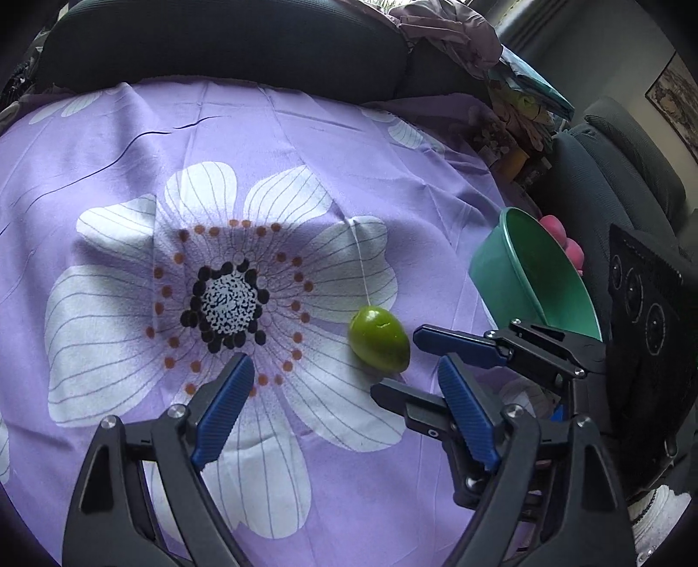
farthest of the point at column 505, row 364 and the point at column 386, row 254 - the point at column 386, row 254
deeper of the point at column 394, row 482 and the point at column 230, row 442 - the point at column 394, row 482
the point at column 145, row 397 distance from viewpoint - 0.092 metres
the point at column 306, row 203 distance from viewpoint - 0.175 metres
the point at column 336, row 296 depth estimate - 0.169 metres
